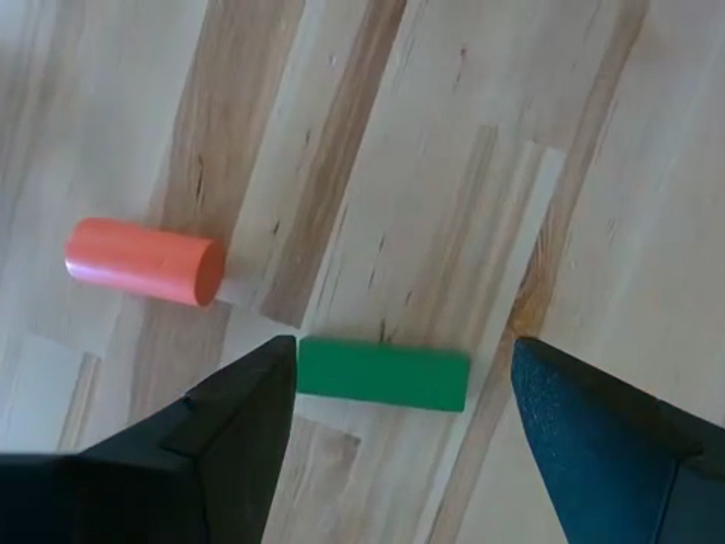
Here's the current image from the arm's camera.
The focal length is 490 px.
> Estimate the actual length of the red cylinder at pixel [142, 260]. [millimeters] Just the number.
66
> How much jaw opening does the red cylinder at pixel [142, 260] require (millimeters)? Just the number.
30
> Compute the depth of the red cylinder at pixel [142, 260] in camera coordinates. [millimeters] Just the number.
209
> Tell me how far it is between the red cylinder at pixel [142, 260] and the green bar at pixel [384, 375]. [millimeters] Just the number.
115
